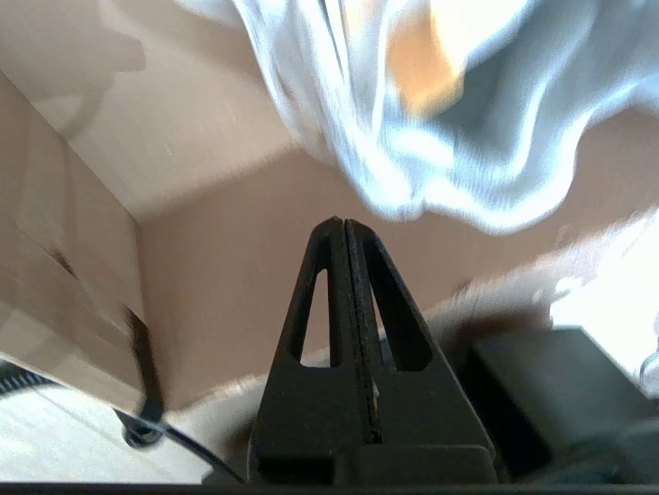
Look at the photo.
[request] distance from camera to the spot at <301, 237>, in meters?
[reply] ~0.231 meters
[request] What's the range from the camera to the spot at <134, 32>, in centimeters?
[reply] ~19.4 centimeters
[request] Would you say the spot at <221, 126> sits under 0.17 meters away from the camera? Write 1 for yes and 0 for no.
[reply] 0
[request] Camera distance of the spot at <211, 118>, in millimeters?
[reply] ~238 millimeters
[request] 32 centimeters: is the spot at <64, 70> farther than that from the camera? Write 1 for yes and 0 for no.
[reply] 0
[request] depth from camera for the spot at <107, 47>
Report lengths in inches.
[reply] ~7.6 inches
